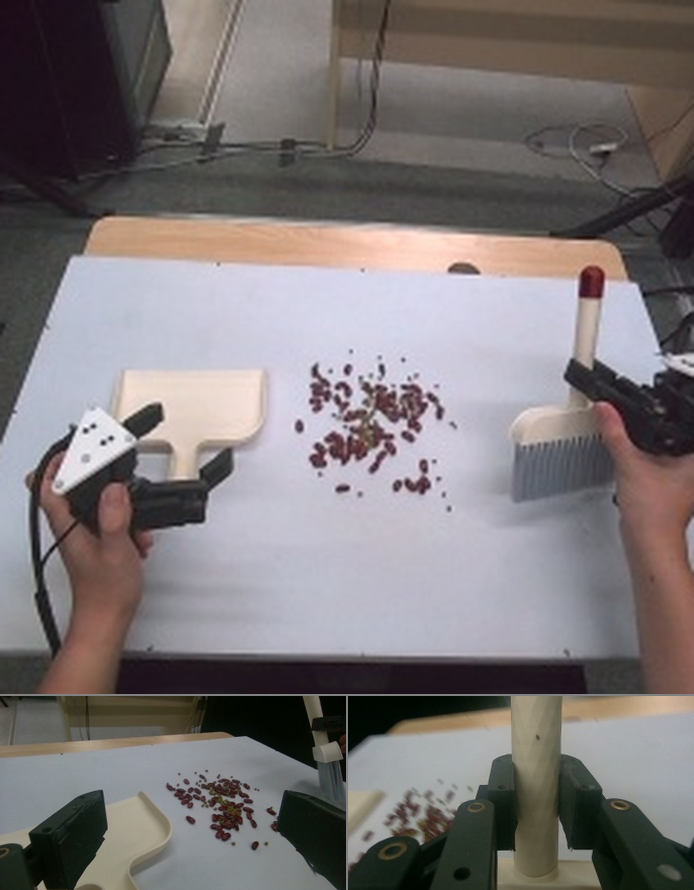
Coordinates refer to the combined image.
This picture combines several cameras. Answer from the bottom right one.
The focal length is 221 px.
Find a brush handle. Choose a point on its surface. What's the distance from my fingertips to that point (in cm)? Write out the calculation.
Where the fingertips would meet: at (535, 788), depth ≈ 11.2 cm
Brush handle: at (535, 756), depth ≈ 8.7 cm
Forward = object depth - fingertip depth = 8.7 - 11.2 = -2.5 cm
Right of the fingertips ≈ -0.2 cm
Down from the fingertips ≈ -1.4 cm
Straight-line distance = √(forward² + right² + down²) = √((-2.5)² + (-0.2)² + (-1.4)²) = 2.9 cm
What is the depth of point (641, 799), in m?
0.214
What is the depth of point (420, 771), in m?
0.393
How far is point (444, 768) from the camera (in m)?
0.374
